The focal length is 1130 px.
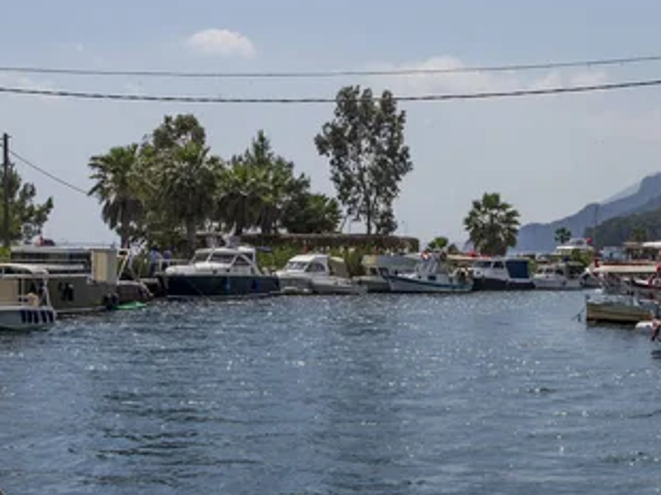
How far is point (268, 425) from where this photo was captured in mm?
24919

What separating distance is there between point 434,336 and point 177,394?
2128 centimetres

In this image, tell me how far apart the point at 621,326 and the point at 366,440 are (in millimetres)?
36985

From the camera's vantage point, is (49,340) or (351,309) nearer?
(49,340)

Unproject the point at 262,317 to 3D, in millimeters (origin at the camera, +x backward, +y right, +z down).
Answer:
(-58872, -3528, 3658)

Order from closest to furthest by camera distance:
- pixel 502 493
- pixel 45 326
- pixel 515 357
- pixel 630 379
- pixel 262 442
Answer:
pixel 502 493
pixel 262 442
pixel 630 379
pixel 515 357
pixel 45 326

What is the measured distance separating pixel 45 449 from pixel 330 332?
94.0 feet

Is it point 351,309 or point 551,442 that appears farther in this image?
point 351,309

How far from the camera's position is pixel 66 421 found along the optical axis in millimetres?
25407

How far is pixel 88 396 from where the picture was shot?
95.9ft

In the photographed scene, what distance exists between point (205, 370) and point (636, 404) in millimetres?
13032

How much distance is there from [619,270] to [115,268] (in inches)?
1159

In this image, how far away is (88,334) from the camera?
47.2m

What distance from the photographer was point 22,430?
24355 mm

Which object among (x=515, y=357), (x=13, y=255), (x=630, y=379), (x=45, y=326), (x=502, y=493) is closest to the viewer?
(x=502, y=493)

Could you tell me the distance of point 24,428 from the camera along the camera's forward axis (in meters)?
24.6

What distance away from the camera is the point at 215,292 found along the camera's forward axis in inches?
2905

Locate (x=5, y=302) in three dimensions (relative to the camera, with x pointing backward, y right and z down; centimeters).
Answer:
(-5057, -1440, 245)

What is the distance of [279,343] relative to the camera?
44208mm

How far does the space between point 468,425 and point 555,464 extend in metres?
4.54

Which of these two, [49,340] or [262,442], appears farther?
[49,340]

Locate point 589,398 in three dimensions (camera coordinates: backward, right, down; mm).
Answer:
(-30114, 6989, 4069)

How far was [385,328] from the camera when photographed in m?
54.2
